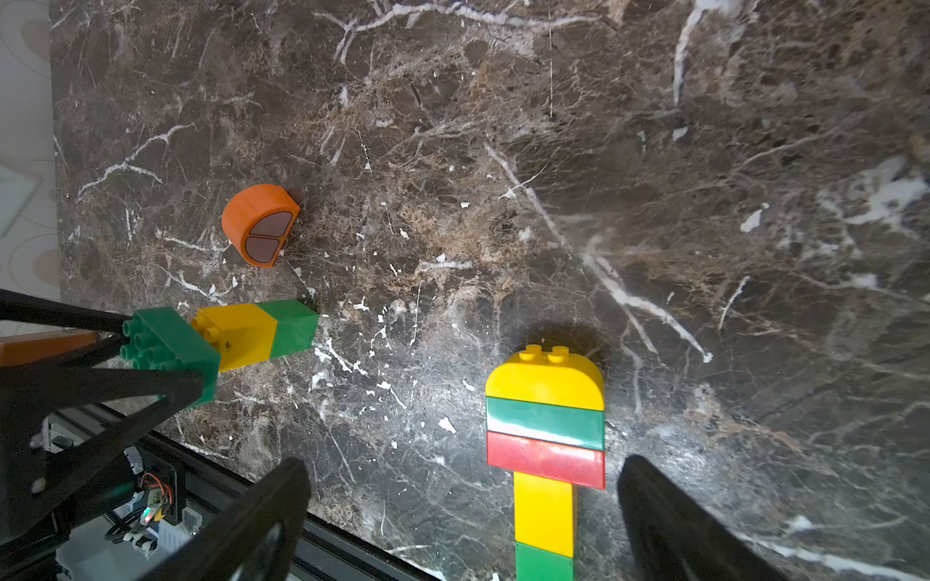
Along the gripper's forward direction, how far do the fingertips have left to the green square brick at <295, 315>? 16.7 centimeters
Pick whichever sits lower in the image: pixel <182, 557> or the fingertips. Pixel <182, 557>
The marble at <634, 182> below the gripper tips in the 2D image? No
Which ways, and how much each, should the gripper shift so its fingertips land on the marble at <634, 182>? 9.3 centimeters right, 5.6 centimeters up, 12.4 centimeters forward
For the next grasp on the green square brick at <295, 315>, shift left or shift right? Left
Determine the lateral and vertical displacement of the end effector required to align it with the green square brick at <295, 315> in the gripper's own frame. 14.0 centimeters left, 5.0 centimeters down
